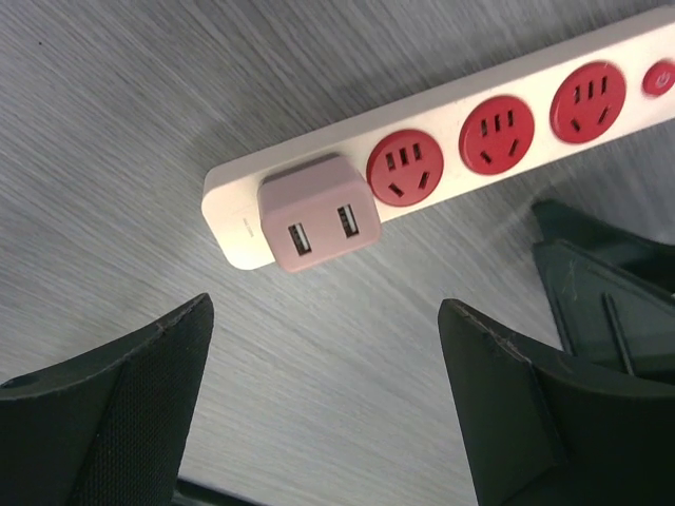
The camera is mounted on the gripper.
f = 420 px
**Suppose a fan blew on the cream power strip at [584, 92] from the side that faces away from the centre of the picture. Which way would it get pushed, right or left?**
Left.

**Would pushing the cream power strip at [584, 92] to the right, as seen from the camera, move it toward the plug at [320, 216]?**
No.

